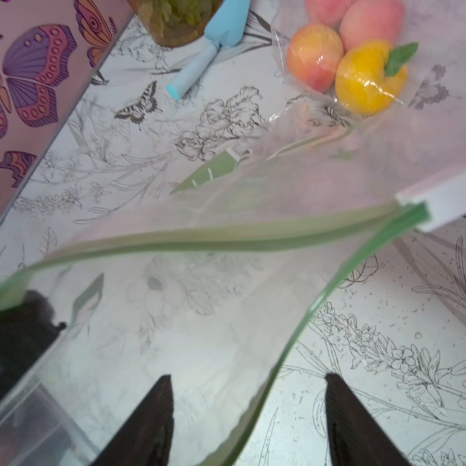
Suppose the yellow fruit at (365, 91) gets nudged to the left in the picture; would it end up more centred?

Yes.

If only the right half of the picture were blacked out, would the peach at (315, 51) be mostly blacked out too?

Yes.

